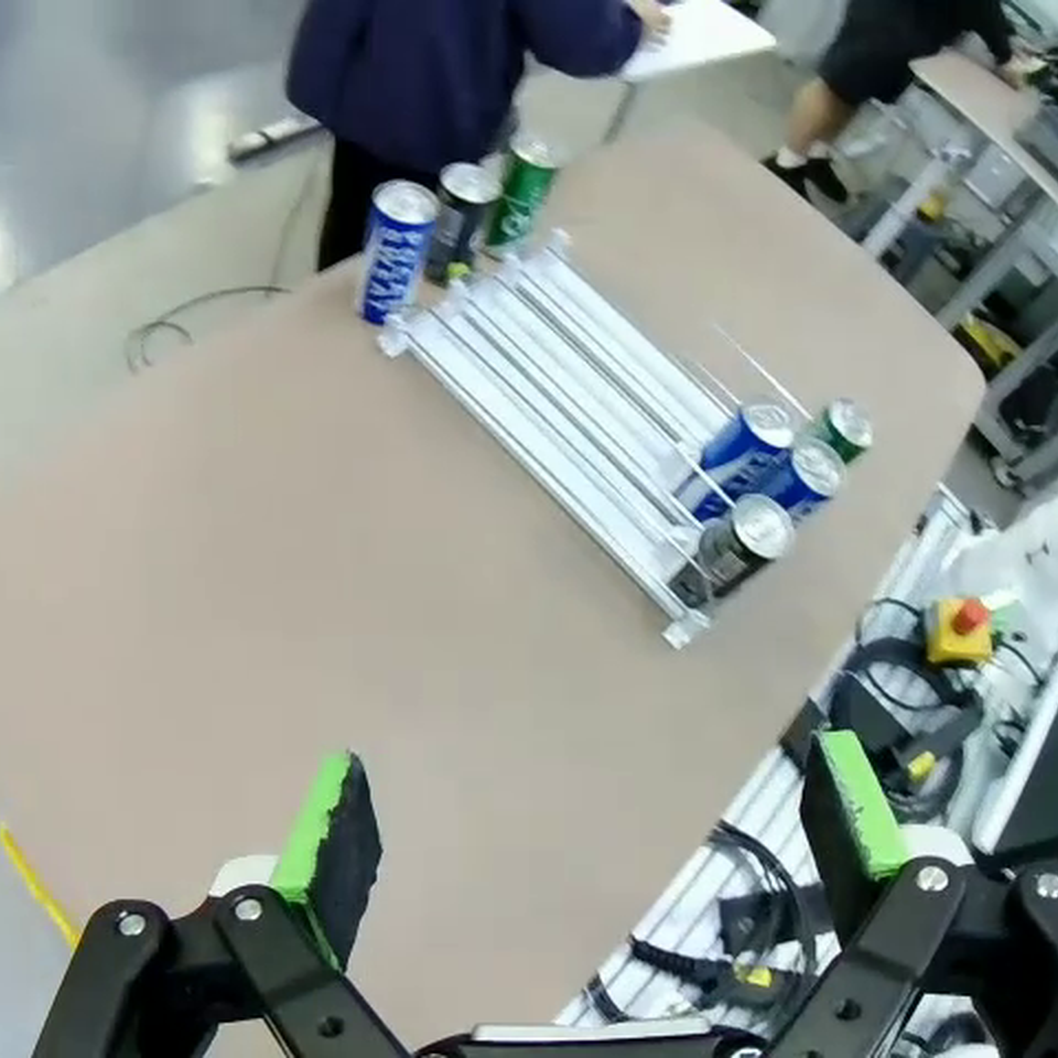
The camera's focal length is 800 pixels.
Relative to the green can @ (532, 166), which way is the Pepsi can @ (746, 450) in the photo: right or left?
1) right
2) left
1) right

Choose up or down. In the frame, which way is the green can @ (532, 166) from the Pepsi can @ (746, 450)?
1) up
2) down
1) up

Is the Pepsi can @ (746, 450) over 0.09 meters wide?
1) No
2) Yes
1) No

